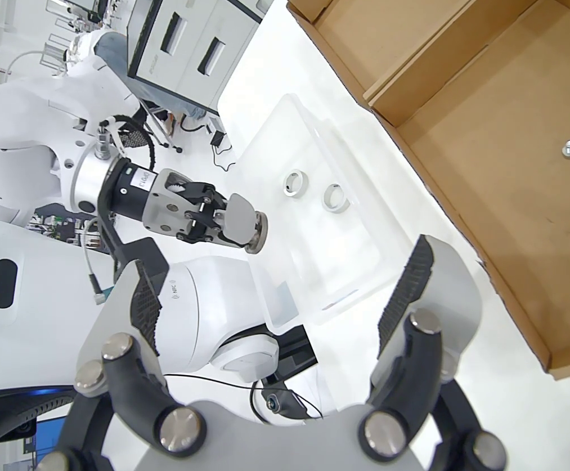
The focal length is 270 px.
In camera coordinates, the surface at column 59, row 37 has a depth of 4.230 meters.
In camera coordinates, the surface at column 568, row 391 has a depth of 0.209 meters.
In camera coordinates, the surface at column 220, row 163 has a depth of 2.167 meters.
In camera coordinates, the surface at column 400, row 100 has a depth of 0.326 meters.
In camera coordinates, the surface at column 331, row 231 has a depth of 0.429 meters.
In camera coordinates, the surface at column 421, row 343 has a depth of 0.067 meters.
